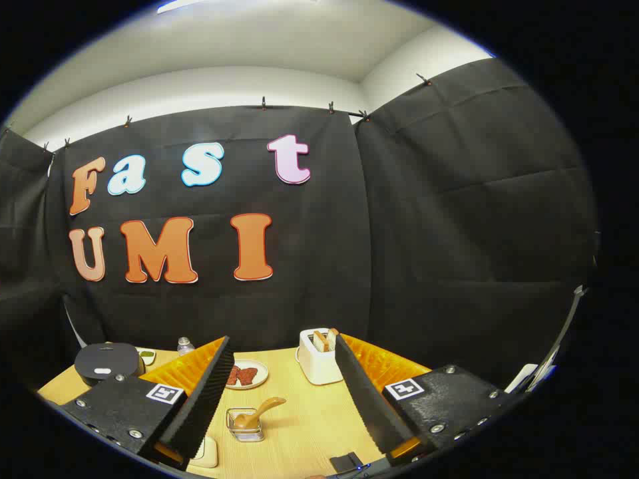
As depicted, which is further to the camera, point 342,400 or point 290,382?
point 290,382

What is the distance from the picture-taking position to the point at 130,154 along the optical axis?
63.9cm

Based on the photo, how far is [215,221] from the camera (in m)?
0.792

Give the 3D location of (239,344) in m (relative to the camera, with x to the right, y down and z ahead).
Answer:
(-0.344, 0.555, 0.809)

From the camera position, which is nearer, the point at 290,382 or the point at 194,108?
the point at 290,382

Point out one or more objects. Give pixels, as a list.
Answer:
- wooden table (305, 426)
- cloth wall (478, 200)

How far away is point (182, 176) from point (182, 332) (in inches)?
31.81

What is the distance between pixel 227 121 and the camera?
0.823m

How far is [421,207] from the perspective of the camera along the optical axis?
80.1cm

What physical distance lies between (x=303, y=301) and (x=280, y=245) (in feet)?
1.023

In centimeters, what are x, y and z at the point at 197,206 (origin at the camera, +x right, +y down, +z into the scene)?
(-50.4, -16.3, 76.7)

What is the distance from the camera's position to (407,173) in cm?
85.0

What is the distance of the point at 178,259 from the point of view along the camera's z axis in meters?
0.728

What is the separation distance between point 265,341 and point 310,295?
0.329m

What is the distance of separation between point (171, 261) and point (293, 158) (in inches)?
30.20

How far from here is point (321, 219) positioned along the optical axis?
0.953m

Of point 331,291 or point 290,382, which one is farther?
point 331,291

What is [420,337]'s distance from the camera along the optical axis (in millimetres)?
730
